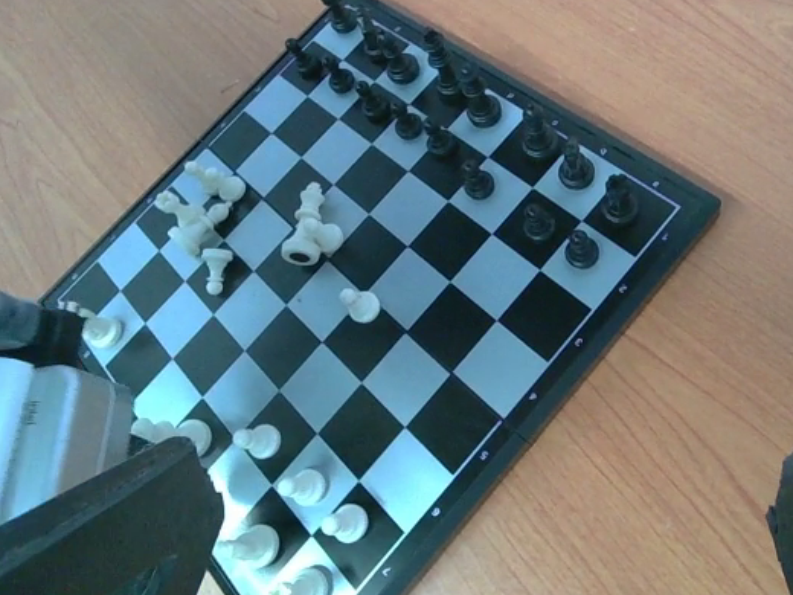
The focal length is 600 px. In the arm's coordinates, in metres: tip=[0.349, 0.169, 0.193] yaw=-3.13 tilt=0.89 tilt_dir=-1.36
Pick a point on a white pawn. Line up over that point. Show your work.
White pawn: at (348, 524)
Going straight down, the gripper lands at: (590, 504)
Gap right in the image ≈ -0.103 m
Gap up in the image ≈ -0.010 m
Image right, in the arm's axes = (cos(yaw), sin(yaw)) = (cos(-3.13), sin(-3.13)) = (-1.000, -0.012)
Image up, in the arm's axes = (-sin(yaw), cos(yaw)) = (0.012, -1.000)
Move = gap right * image right + gap up * image up = -0.103 * (-1.000, -0.012) + (-0.010) * (0.012, -1.000) = (0.103, 0.011) m
Target = tip + move = (0.349, 0.169) + (0.103, 0.011) = (0.452, 0.180) m
Distance to move = sqrt(0.103^2 + 0.011^2) = 0.104 m
Lined up already (within 0.02 m)? 0.104 >= 0.02, so no
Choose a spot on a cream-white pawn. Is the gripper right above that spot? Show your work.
Cream-white pawn: at (252, 546)
Going straight down, the gripper lands at: (590, 504)
Gap right in the image ≈ -0.145 m
Gap up in the image ≈ -0.019 m
Image right, in the arm's axes = (cos(yaw), sin(yaw)) = (cos(-3.13), sin(-3.13)) = (-1.000, -0.012)
Image up, in the arm's axes = (-sin(yaw), cos(yaw)) = (0.012, -1.000)
Move = gap right * image right + gap up * image up = -0.145 * (-1.000, -0.012) + (-0.019) * (0.012, -1.000) = (0.145, 0.021) m
Target = tip + move = (0.349, 0.169) + (0.145, 0.021) = (0.494, 0.190) m
Distance to move = sqrt(0.145^2 + 0.021^2) = 0.147 m
Lined up (within 0.02 m)? 0.147 >= 0.02, so no
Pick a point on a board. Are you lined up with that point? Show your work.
Board: at (415, 405)
Going straight down, the gripper lands at: (590, 504)
Gap right in the image ≈ -0.077 m
Gap up in the image ≈ 0.042 m
Image right, in the arm's axes = (cos(yaw), sin(yaw)) = (cos(-3.13), sin(-3.13)) = (-1.000, -0.012)
Image up, in the arm's axes = (-sin(yaw), cos(yaw)) = (0.012, -1.000)
Move = gap right * image right + gap up * image up = -0.077 * (-1.000, -0.012) + 0.042 * (0.012, -1.000) = (0.078, -0.041) m
Target = tip + move = (0.349, 0.169) + (0.078, -0.041) = (0.427, 0.128) m
Distance to move = sqrt(0.078^2 + (-0.041)^2) = 0.088 m
Lined up (within 0.02 m)? 0.088 >= 0.02, so no
